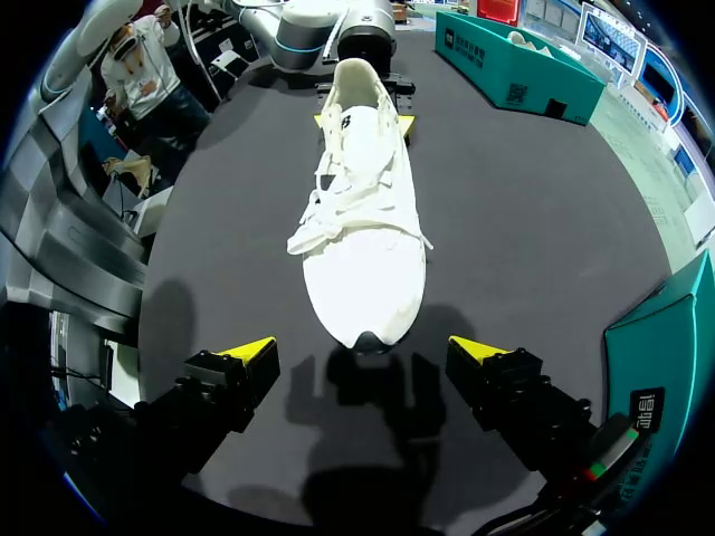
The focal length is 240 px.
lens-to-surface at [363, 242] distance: 16.5 centimeters
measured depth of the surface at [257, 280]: 23.2 centimeters
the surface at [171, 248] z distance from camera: 26.8 centimeters
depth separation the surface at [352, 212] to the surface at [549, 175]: 8.3 centimeters
